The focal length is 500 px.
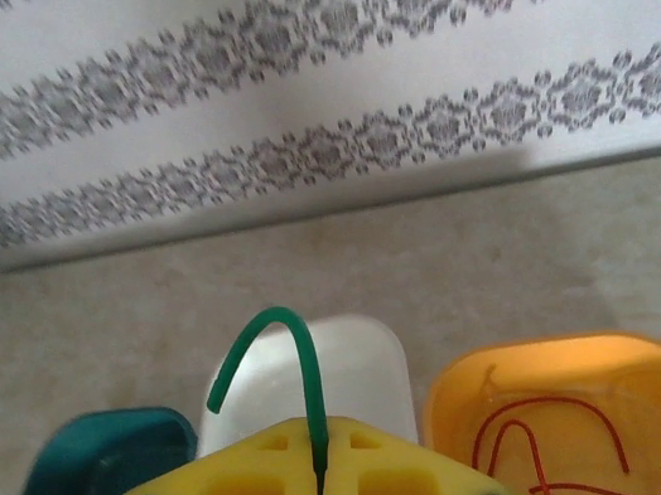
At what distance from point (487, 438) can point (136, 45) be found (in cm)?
43.3

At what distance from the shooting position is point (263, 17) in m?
0.41

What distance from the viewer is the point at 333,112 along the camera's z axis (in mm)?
475

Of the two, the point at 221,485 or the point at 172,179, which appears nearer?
the point at 221,485

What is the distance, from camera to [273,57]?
43.5 cm

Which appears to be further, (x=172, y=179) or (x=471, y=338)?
(x=172, y=179)

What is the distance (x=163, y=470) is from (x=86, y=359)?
0.637ft

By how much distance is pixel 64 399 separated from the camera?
1.731 ft

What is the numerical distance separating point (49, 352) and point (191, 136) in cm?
32.0

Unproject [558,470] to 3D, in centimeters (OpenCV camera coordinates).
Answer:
(15.2, 14.9, 33.2)

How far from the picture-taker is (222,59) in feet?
1.44

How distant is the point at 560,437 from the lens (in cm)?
34.3

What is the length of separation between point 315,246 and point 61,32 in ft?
1.02

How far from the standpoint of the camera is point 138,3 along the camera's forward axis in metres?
0.40

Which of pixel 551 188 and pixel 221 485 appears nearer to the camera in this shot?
pixel 221 485

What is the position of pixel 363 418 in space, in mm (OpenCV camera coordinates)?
(27, 138, 398)

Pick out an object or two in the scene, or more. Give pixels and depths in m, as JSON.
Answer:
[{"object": "white tray", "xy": [367, 355], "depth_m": 0.380}]

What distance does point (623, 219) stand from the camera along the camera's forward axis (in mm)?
434
